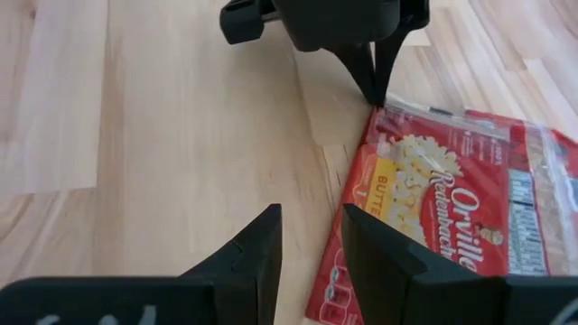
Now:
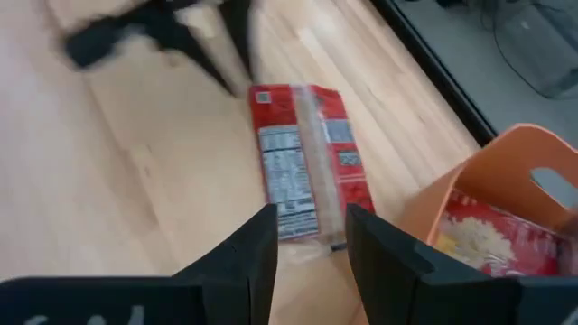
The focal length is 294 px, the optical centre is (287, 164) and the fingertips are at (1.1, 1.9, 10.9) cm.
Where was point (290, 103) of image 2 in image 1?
[523, 143]
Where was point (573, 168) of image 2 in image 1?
out of view
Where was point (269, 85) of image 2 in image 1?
[495, 115]
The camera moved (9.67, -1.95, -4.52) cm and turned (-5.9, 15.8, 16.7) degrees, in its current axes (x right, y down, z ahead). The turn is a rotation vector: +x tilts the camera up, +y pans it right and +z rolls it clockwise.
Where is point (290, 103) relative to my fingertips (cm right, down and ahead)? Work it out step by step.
Match in image 1: (523, 143)
Lens distortion: small
With the camera's turn undone = (523, 143) rotated by (5.9, -15.8, -16.7) degrees = (399, 70)
Parallax in x = 399 - 290 = 109 px
Pixels from centre = 399 - 287 = 112 px
Depth = (focal length * move right - pixels from centre * move ahead) / parallax = (294 * 9.67 - 112 * (-4.52)) / 109 = (2842.98 - (-506.24)) / 109 = 3349.22 / 109 = 30.7 cm
Right of the camera = (x - centre x) * depth / focal length = (290 - 287) * 30.7 / 294 = 0.3 cm
Down from the camera = (y - centre y) * depth / focal length = (103 - 164) * 30.7 / 294 = -6.4 cm
Offset = (right, down, depth) - fingertips = (0.3, -6.4, 30.7) - (1.1, 1.9, 10.9) = (-0.8, -8.3, 19.8) cm
Is that point where the fingertips would close? no
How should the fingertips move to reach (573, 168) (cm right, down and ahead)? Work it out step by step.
Match in image 1: out of view, so can't triangulate
Estimated depth ≈ 24.4 cm
Right of the camera ≈ 24.1 cm
Down from the camera ≈ 0.3 cm
Offset = (right, down, depth) - fingertips = (24.1, 0.3, 24.4) - (1.1, 1.9, 10.9) = (23.0, -1.6, 13.5) cm
Is that point where the fingertips would close? no
